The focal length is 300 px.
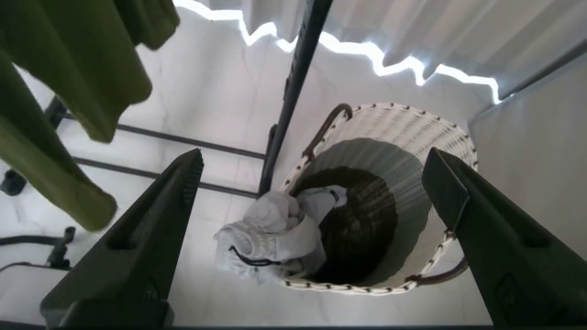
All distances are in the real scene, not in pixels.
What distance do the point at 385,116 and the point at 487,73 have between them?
96.3cm

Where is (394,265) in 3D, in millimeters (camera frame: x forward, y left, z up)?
(674, -235, -232)

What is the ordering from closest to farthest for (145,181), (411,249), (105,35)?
1. (105,35)
2. (411,249)
3. (145,181)

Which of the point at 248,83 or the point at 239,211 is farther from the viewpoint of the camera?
the point at 248,83

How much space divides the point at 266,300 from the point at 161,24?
0.744 m

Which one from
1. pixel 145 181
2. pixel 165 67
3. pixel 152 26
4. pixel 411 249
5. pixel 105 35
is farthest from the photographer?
pixel 165 67

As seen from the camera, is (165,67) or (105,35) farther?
(165,67)

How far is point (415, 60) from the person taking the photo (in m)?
1.279

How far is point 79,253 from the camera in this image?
80.4 centimetres

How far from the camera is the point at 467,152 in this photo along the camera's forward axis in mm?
614

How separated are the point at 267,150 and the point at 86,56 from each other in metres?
0.616

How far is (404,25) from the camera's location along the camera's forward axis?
1.127m

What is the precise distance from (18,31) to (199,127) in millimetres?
662

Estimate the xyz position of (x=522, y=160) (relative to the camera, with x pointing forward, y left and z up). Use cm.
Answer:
(98.5, -77.5, 0.9)

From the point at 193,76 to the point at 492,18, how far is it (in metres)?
1.087

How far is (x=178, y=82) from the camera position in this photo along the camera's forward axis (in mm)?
1052

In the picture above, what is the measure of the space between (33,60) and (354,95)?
1013 mm

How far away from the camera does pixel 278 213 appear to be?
0.475m

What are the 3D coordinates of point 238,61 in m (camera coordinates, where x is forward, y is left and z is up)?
(1.133, 0.203, 0.391)

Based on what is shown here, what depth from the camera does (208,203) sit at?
922mm

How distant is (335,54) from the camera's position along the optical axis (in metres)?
1.239

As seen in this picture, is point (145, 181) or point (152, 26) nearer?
point (152, 26)

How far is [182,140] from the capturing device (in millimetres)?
973
